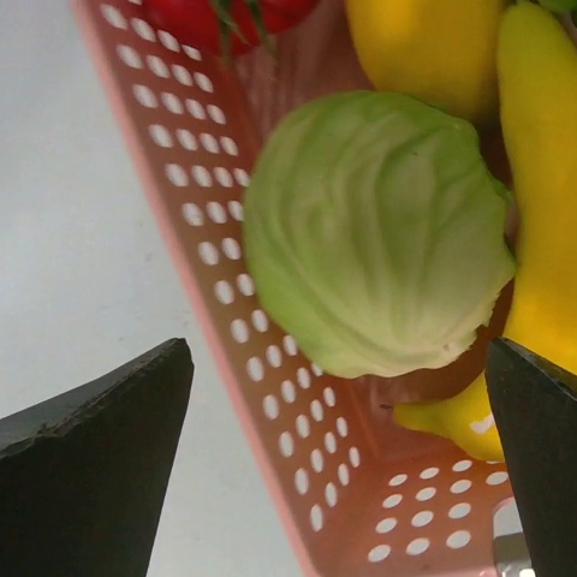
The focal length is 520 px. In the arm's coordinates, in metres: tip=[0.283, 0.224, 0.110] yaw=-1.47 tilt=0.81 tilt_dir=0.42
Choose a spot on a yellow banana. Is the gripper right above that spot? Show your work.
Yellow banana: at (573, 319)
Where the gripper would land: (349, 341)
Error right in the image ≈ 0.066 m
Error up in the image ≈ 0.007 m
Image right, in the arm's axes = (cos(yaw), sin(yaw)) = (cos(-1.47), sin(-1.47)) = (0.101, -0.995)
Image up, in the arm's axes = (-sin(yaw), cos(yaw)) = (0.995, 0.101)
Move = error right * image right + error up * image up = 0.066 * (0.101, -0.995) + 0.007 * (0.995, 0.101) = (0.014, -0.065) m
Target = tip + move = (0.283, 0.224) + (0.014, -0.065) = (0.297, 0.159) m
Distance to move = sqrt(0.014^2 + (-0.065)^2) = 0.066 m
Lined up (within 0.02 m)? 0.066 >= 0.02, so no
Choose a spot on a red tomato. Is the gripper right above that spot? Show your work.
Red tomato: at (188, 27)
Where the gripper would land: (349, 341)
Error right in the image ≈ -0.071 m
Error up in the image ≈ 0.110 m
Image right, in the arm's axes = (cos(yaw), sin(yaw)) = (cos(-1.47), sin(-1.47)) = (0.101, -0.995)
Image up, in the arm's axes = (-sin(yaw), cos(yaw)) = (0.995, 0.101)
Move = error right * image right + error up * image up = -0.071 * (0.101, -0.995) + 0.110 * (0.995, 0.101) = (0.102, 0.082) m
Target = tip + move = (0.283, 0.224) + (0.102, 0.082) = (0.385, 0.306) m
Distance to move = sqrt(0.102^2 + 0.082^2) = 0.131 m
Lined up (within 0.02 m)? 0.131 >= 0.02, so no
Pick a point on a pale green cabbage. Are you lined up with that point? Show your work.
Pale green cabbage: at (382, 265)
Where the gripper would land: (349, 341)
Error right in the image ≈ 0.013 m
Error up in the image ≈ 0.025 m
Image right, in the arm's axes = (cos(yaw), sin(yaw)) = (cos(-1.47), sin(-1.47)) = (0.101, -0.995)
Image up, in the arm's axes = (-sin(yaw), cos(yaw)) = (0.995, 0.101)
Move = error right * image right + error up * image up = 0.013 * (0.101, -0.995) + 0.025 * (0.995, 0.101) = (0.026, -0.010) m
Target = tip + move = (0.283, 0.224) + (0.026, -0.010) = (0.309, 0.214) m
Distance to move = sqrt(0.026^2 + (-0.010)^2) = 0.028 m
Lined up (within 0.02 m)? 0.028 >= 0.02, so no
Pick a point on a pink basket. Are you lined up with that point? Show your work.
Pink basket: at (386, 499)
Where the gripper would land: (349, 341)
Error right in the image ≈ 0.002 m
Error up in the image ≈ -0.077 m
Image right, in the arm's axes = (cos(yaw), sin(yaw)) = (cos(-1.47), sin(-1.47)) = (0.101, -0.995)
Image up, in the arm's axes = (-sin(yaw), cos(yaw)) = (0.995, 0.101)
Move = error right * image right + error up * image up = 0.002 * (0.101, -0.995) + (-0.077) * (0.995, 0.101) = (-0.076, -0.010) m
Target = tip + move = (0.283, 0.224) + (-0.076, -0.010) = (0.207, 0.214) m
Distance to move = sqrt((-0.076)^2 + (-0.010)^2) = 0.077 m
Lined up (within 0.02 m)? 0.077 >= 0.02, so no
